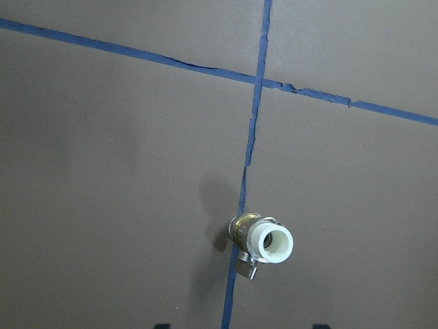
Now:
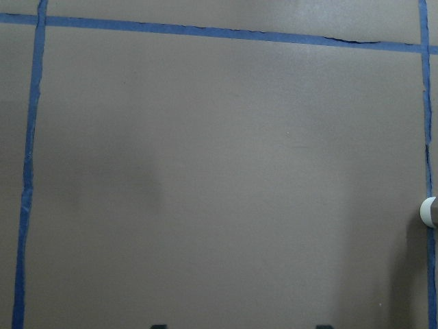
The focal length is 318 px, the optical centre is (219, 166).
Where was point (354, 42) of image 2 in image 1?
[192, 65]
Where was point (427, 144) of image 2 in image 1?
[246, 167]
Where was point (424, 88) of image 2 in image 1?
[252, 116]
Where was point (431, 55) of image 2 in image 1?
[263, 88]
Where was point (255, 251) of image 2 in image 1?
[60, 248]
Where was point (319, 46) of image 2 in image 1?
[157, 64]
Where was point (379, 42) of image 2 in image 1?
[216, 69]
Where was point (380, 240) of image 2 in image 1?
[187, 250]
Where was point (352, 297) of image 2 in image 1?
[150, 299]
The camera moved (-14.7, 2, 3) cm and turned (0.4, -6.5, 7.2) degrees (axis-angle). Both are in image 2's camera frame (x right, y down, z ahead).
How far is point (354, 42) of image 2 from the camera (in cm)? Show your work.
Match in image 1: (192, 65)
Lens distortion: small
With the camera's turn undone = (192, 65) rotated by (-0.4, 6.5, -7.2) degrees = (216, 70)
Disparity in x = 216 − 354 = -138 px
Pixels from centre = 216 − 219 = -3 px
Depth = (focal length × move right − pixels from centre × move ahead) ÷ disparity = (318 × (-14.7) − (-3) × 3) ÷ (-138) = (-4674.6 − (-9)) ÷ (-138) = -4665.6 ÷ (-138) = 33.8 cm
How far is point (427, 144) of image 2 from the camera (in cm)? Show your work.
Match in image 1: (246, 167)
Lens distortion: small
With the camera's turn undone = (246, 167) rotated by (-0.4, 6.5, -7.2) degrees = (283, 164)
Disparity in x = 283 − 427 = -144 px
Pixels from centre = 283 − 219 = 64 px
Depth = (focal length × move right − pixels from centre × move ahead) ÷ disparity = (318 × (-14.7) − 64 × 3) ÷ (-144) = (-4674.6 − 192) ÷ (-144) = -4866.6 ÷ (-144) = 33.8 cm
